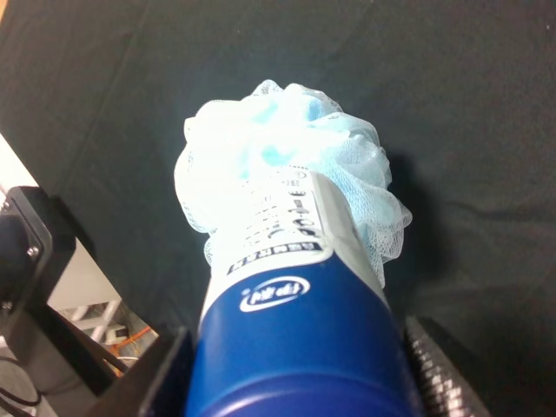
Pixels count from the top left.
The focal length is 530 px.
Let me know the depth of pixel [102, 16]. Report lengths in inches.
18.2
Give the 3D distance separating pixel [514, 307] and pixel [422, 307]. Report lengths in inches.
2.1
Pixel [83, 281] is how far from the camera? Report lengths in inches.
42.6
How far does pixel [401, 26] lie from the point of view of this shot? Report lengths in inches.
12.7
